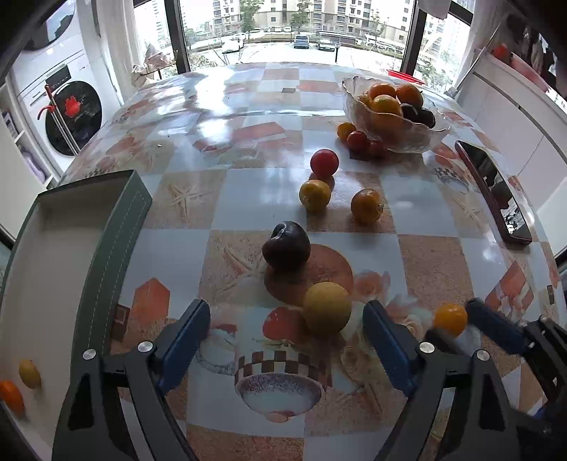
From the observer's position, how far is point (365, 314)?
0.366 ft

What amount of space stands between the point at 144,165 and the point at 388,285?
250mm

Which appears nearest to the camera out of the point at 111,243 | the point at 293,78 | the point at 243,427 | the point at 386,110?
the point at 243,427

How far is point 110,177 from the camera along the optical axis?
134 mm

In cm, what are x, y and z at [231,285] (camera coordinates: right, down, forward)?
(-3.2, 2.5, 12.6)

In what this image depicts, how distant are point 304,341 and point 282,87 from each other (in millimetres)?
339

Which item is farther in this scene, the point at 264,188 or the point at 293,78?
the point at 293,78

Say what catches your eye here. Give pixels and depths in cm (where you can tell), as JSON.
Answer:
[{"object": "red fruit", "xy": [324, 162], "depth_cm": 15.7}, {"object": "green box", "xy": [131, 213], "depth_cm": 13.1}, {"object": "small yellow fruit", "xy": [29, 372]}, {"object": "dark plum", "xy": [286, 246], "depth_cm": 11.5}, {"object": "round yellow fruit", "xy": [328, 307], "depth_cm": 9.9}, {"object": "phone", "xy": [496, 192]}]

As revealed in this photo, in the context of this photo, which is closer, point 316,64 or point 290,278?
point 290,278

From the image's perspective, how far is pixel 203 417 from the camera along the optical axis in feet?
0.280

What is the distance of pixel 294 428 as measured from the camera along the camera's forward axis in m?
0.085

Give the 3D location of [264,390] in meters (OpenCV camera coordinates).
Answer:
(-0.011, 0.077, 0.096)

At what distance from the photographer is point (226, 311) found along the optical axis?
0.118 m

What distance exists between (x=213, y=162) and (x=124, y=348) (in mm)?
168

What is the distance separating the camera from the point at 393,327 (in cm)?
8.4

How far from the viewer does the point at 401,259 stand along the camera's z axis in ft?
0.440

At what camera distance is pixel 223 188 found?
16.6 cm

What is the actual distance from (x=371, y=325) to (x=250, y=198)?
119 mm
